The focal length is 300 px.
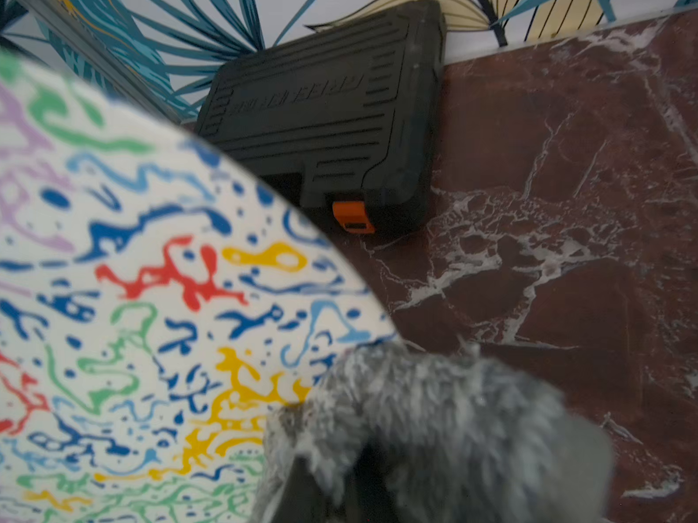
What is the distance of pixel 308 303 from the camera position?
0.08 metres

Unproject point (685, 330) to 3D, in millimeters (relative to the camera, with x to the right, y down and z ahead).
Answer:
(250, 48, 239)

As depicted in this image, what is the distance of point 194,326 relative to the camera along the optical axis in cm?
8.0

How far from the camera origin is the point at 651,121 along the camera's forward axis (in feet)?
0.97

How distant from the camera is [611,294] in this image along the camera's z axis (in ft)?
0.86

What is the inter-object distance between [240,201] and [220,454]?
9.0cm

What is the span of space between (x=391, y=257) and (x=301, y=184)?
13.2 cm

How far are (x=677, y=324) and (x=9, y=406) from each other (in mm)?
388

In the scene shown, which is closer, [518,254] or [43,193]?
[43,193]

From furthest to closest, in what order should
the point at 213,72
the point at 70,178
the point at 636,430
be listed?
the point at 213,72 > the point at 636,430 > the point at 70,178

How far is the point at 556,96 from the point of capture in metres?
0.34

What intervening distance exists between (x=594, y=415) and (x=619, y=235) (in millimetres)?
143

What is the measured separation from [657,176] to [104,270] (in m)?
0.40

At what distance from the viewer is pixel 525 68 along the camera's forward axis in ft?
1.21

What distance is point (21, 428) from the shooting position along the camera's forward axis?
0.10 m

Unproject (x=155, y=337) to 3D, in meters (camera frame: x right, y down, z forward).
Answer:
(-0.055, 0.020, 0.081)

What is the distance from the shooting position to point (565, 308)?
0.881 ft

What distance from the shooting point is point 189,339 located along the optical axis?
0.08m

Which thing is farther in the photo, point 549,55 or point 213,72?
point 213,72

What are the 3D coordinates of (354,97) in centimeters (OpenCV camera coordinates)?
(0.5, -17.8, 34.2)

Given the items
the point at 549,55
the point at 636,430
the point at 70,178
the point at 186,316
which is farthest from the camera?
the point at 549,55

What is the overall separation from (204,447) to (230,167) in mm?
94

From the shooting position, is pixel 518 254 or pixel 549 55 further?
pixel 549 55
